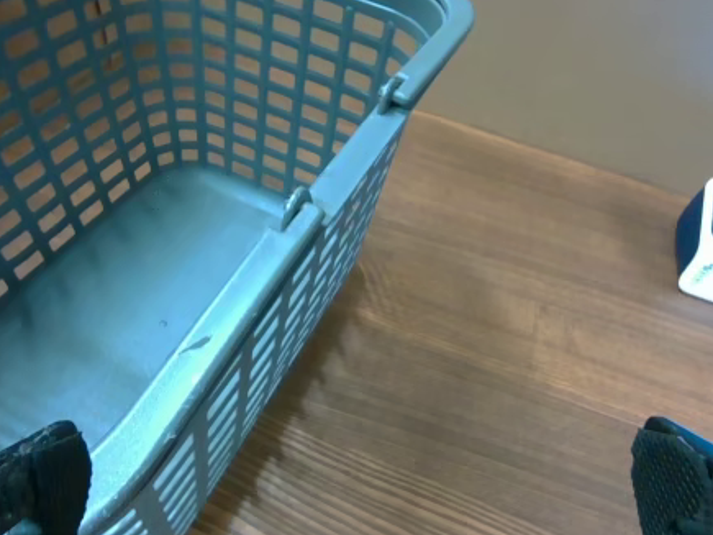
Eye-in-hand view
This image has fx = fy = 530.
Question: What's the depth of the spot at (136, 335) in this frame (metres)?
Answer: The depth is 0.454 metres.

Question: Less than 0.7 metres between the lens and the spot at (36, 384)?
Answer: Yes

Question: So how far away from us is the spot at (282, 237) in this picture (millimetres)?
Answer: Looks like 190 millimetres.

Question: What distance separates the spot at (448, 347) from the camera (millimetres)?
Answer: The camera is 508 millimetres from the spot at (448, 347).

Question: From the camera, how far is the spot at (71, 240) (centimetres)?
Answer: I'd say 48.3 centimetres.

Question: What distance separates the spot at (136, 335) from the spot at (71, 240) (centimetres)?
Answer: About 11.3 centimetres.

